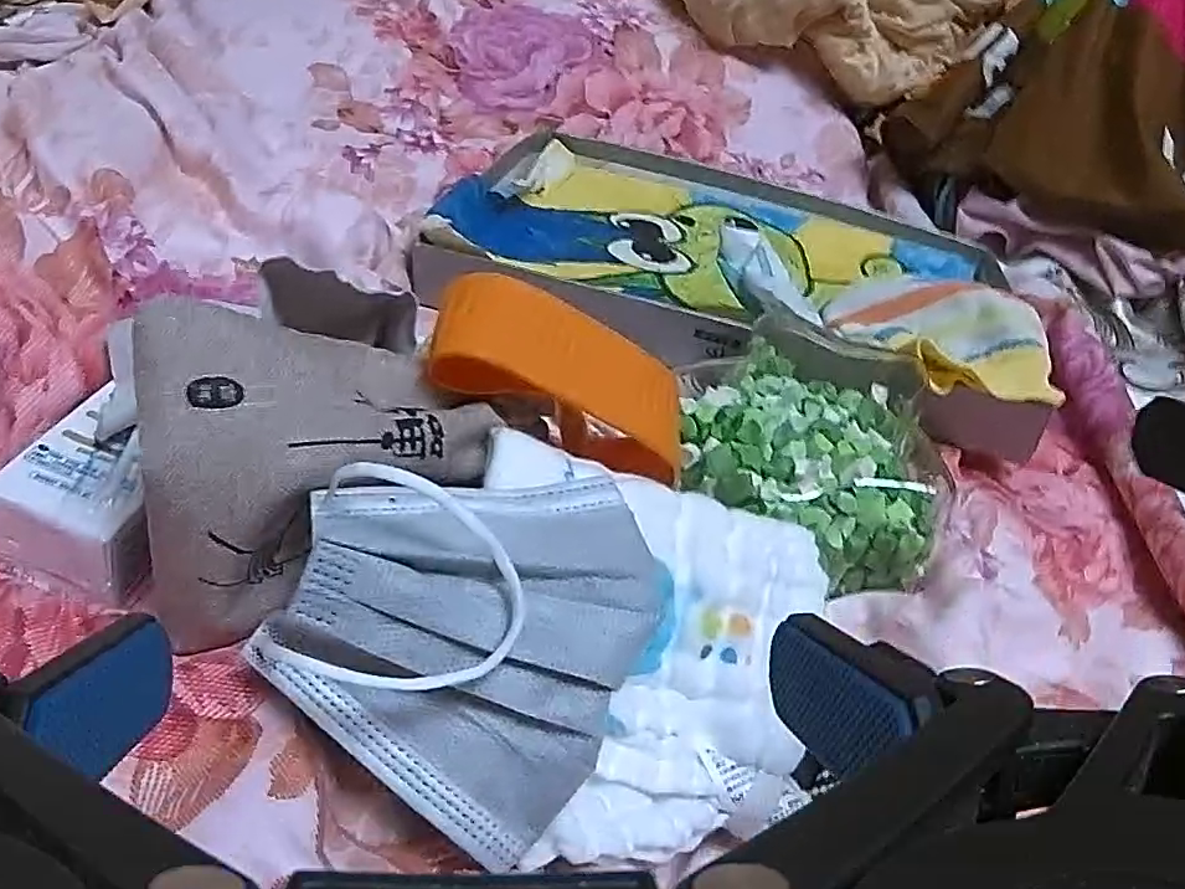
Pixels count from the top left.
How wide is the grey pleated face mask where the fingers would close on it?
=> 9.3 cm.
Estimate, in the real 3D scene, the distance from the tan cloth mouse toy seen at column 263, row 451 to the grey pleated face mask seen at column 462, row 662.
=> 7.6 cm.
